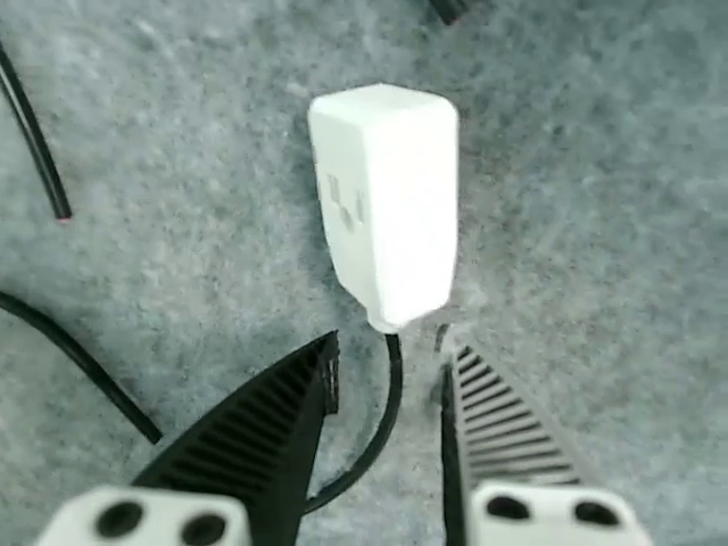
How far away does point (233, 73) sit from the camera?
0.393ft

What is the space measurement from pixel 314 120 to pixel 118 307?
0.082 metres

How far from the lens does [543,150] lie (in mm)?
125

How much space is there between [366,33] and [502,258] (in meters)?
0.065

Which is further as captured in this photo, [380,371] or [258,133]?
[380,371]

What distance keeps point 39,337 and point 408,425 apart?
0.114 meters

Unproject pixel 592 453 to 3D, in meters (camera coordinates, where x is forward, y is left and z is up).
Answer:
(0.163, -0.073, -0.057)

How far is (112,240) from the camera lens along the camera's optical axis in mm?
139

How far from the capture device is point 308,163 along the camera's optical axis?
12.7 centimetres

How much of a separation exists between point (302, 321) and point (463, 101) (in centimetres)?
7.2

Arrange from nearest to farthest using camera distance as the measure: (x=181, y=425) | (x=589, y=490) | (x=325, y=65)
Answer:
(x=589, y=490)
(x=325, y=65)
(x=181, y=425)

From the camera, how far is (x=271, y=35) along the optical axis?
0.381 ft

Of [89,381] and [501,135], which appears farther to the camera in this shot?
[89,381]

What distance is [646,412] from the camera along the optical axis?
0.156 meters

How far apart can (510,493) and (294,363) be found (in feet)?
0.183

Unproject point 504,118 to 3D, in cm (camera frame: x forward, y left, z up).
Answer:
(12.2, -3.4, 3.7)

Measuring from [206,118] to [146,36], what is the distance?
0.021 meters

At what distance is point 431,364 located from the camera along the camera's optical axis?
0.152m

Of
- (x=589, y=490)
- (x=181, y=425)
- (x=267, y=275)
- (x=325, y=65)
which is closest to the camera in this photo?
(x=589, y=490)

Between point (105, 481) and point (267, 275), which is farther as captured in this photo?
point (105, 481)

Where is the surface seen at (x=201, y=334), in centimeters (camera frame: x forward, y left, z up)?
(14.9, 4.7, -1.8)

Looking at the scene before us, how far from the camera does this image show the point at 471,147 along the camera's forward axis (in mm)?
125

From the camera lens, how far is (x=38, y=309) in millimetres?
148
